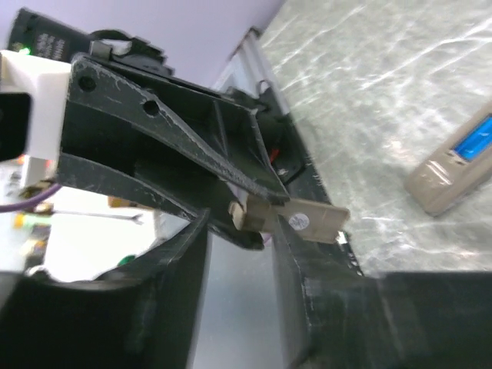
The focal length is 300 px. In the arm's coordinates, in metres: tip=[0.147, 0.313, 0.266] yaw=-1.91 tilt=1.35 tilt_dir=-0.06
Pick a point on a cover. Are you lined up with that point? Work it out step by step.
Cover: at (315, 219)
Where the gripper would land if lowered straight down: (252, 222)
Offset right in the picture ≈ 0.017 m
Offset up in the picture ≈ 0.002 m
Picture right, in the arm's axes = (cos(yaw), sin(yaw)) = (cos(-1.91), sin(-1.91)) = (-0.333, -0.943)
Picture up, in the arm's axes = (-sin(yaw), cos(yaw)) = (0.943, -0.333)
Move = offset right × picture right + offset up × picture up = 0.017 × (-0.333, -0.943) + 0.002 × (0.943, -0.333) = (-0.004, -0.017) m
New position = tip + move = (0.147, 0.313) + (-0.004, -0.017) = (0.143, 0.296) m
Distance to move = √((-0.004)² + (-0.017)²) = 0.017 m
Lined up (within 0.02 m)? 0.017 < 0.02, so yes
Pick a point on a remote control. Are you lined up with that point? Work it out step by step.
Remote control: at (453, 165)
Where the gripper would land if lowered straight down: (252, 222)
Offset right in the picture ≈ 0.029 m
Offset up in the picture ≈ 0.080 m
Picture right, in the arm's axes = (cos(yaw), sin(yaw)) = (cos(-1.91), sin(-1.91)) = (-0.333, -0.943)
Picture up, in the arm's axes = (-sin(yaw), cos(yaw)) = (0.943, -0.333)
Move = offset right × picture right + offset up × picture up = 0.029 × (-0.333, -0.943) + 0.080 × (0.943, -0.333) = (0.066, -0.054) m
New position = tip + move = (0.147, 0.313) + (0.066, -0.054) = (0.213, 0.259) m
Distance to move = √(0.066² + (-0.054)²) = 0.085 m
Lined up (within 0.02 m)? 0.085 ≥ 0.02, so no
